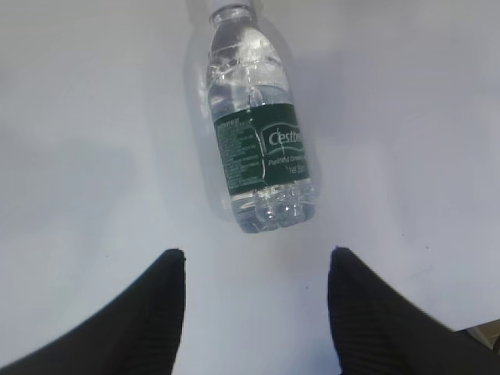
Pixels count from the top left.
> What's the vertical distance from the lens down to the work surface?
30 cm
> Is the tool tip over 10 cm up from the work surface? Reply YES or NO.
YES
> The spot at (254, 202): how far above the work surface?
5 cm
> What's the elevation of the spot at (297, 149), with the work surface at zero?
5 cm
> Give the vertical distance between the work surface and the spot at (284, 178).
6 cm
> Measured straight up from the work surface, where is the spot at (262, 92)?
5 cm
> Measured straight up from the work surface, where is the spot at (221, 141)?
4 cm
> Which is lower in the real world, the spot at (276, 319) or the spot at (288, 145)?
the spot at (276, 319)
